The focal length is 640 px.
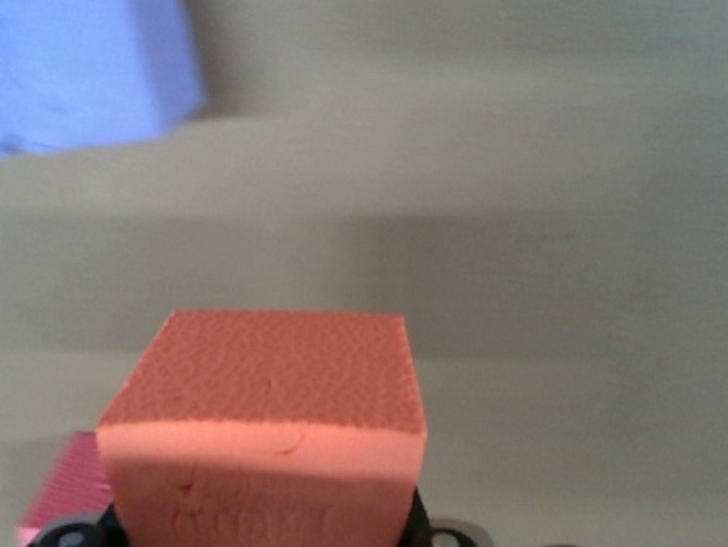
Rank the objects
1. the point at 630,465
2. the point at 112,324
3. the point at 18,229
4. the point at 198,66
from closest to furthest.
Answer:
the point at 198,66
the point at 18,229
the point at 112,324
the point at 630,465

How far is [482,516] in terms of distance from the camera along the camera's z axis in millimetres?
325

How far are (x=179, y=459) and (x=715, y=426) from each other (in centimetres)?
27.6

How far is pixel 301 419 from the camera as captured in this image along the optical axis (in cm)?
10.9

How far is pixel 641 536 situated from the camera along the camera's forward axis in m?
0.332

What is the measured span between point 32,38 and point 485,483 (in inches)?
10.60

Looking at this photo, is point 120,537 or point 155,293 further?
point 155,293

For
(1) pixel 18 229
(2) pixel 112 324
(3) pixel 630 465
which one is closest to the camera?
(1) pixel 18 229

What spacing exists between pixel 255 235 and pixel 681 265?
0.569ft

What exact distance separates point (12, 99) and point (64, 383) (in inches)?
6.14

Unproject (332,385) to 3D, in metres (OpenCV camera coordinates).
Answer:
(-0.006, 0.021, 0.123)

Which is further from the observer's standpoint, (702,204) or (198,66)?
(702,204)

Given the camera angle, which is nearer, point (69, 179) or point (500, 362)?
point (69, 179)

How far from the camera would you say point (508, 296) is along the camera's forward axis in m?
0.272

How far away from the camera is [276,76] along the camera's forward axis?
23.1 centimetres

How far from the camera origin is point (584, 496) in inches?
12.61

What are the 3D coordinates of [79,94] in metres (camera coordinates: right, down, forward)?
(-0.081, -0.051, 0.175)

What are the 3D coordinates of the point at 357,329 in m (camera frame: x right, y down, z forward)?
(-0.002, 0.013, 0.149)

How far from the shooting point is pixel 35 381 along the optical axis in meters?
0.286

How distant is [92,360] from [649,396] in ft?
0.827

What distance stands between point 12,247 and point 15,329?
0.133 feet

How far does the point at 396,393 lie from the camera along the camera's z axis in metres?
0.122

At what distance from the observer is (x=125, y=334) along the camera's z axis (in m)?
0.276
